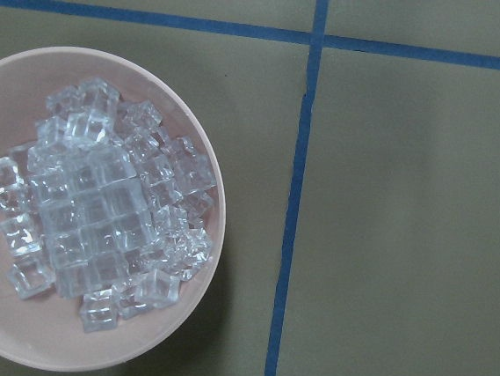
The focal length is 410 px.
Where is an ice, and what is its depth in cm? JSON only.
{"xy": [98, 310], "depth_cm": 30.2}
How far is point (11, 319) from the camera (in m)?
0.29
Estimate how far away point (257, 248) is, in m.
0.35
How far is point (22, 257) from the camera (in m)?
0.30
